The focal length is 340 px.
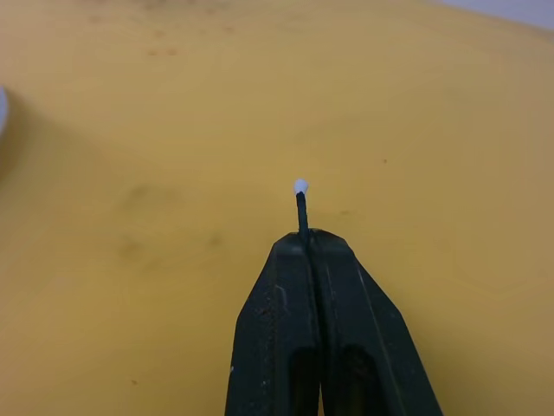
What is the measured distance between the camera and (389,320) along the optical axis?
0.211ft

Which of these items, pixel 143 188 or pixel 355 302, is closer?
pixel 355 302

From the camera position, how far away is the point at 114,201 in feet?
0.42

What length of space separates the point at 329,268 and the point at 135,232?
0.08 m

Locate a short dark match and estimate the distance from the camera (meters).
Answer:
(302, 209), 0.114 meters

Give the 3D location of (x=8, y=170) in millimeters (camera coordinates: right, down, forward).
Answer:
(-109, -14, 134)

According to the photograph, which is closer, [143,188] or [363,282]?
[363,282]

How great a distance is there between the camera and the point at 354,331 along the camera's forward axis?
6.1cm

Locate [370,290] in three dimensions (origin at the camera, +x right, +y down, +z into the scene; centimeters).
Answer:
(1.9, 1.8, 7.0)

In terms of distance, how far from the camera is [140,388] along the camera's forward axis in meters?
0.08

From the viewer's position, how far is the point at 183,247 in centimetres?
11.6

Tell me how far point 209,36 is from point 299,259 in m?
0.19

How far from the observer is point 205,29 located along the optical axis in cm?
22.0

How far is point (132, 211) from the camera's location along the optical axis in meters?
0.12

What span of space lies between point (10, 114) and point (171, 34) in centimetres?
10.6

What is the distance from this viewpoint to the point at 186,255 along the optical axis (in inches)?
4.50

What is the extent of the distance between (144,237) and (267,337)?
0.245ft
